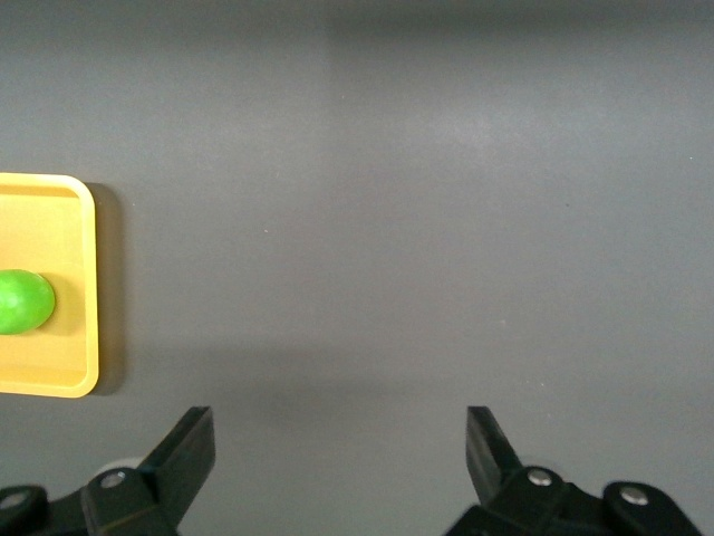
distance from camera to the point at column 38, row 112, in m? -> 0.515 m
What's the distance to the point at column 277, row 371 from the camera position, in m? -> 0.528 m
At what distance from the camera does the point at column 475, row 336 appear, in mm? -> 501 mm
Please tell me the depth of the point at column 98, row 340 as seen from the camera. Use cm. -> 51.4 cm
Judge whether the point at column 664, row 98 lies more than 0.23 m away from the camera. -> Yes
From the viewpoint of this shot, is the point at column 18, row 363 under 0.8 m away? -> Yes
